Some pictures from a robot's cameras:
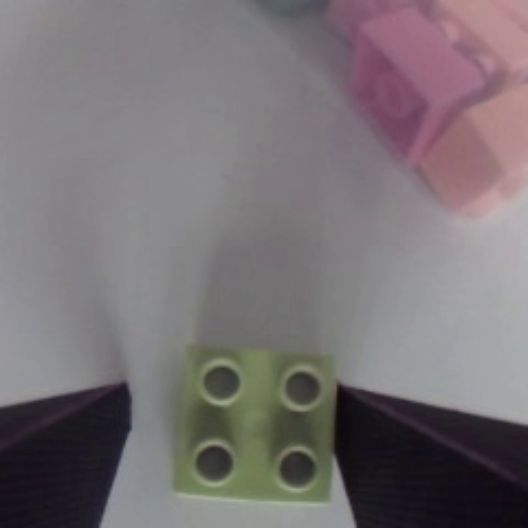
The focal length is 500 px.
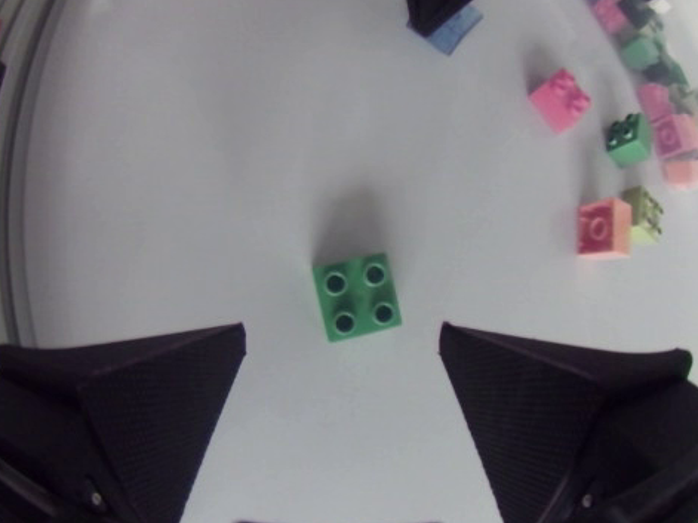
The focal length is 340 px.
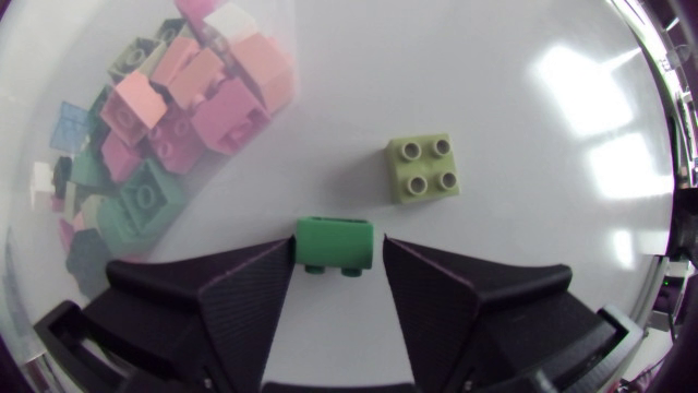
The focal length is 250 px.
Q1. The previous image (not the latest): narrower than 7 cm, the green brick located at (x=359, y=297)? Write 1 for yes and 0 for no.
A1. 1

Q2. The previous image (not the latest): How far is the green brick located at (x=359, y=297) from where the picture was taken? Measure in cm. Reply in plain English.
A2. The distance from the camera to the green brick located at (x=359, y=297) is 13.5 cm.

